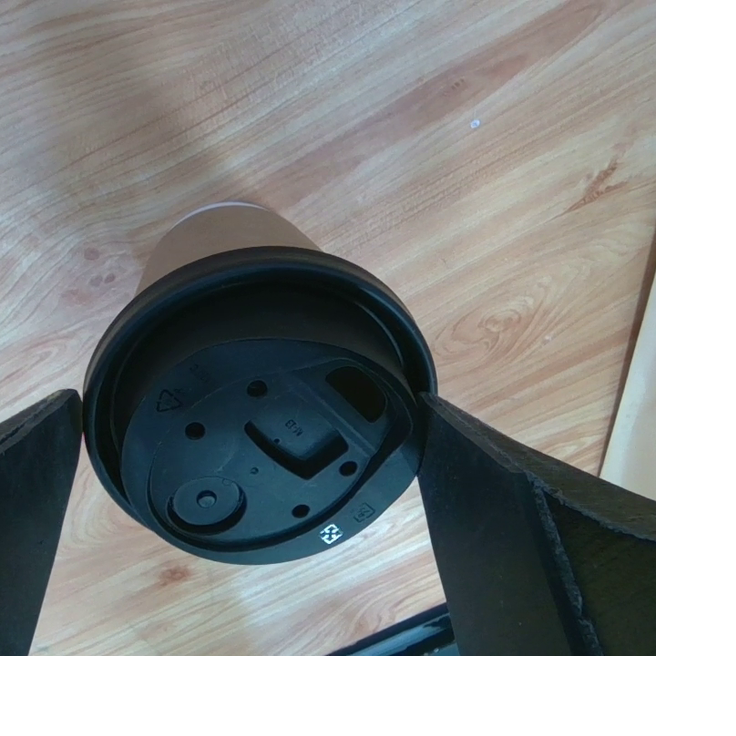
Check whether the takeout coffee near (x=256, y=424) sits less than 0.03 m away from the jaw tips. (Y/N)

Y

